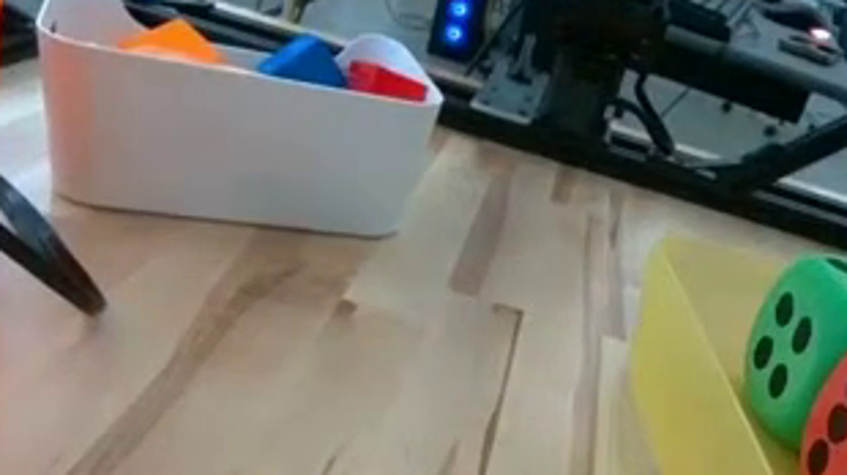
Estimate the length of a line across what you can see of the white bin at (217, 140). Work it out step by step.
Physical size ≈ 18.2 cm
Opposite edges: (44, 81), (424, 159)
Size in the image = √((424 − 44)² + (159 − 81)²) = 388 px
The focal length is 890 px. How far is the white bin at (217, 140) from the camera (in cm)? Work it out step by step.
Depth = focal length × physical size ÷ size in the image = 890 × 18.2 ÷ 388 = 41.7 cm
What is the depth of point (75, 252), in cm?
40.1
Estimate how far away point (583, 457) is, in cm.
37.6
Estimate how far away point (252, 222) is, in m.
0.47
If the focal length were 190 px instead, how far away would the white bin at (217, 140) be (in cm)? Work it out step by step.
Depth = focal length × physical size ÷ size in the image = 190 × 18.2 ÷ 388 = 8.9 cm
